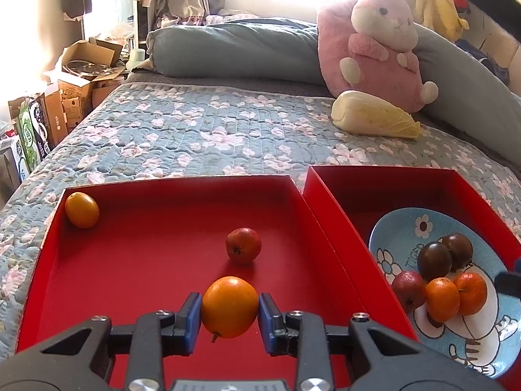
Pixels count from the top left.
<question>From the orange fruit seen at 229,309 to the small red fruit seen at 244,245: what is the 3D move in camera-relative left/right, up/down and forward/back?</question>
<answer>right: 0.5 inches, up: 1.0 inches, forward: 3.9 inches</answer>
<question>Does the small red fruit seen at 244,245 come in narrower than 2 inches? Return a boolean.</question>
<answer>true</answer>
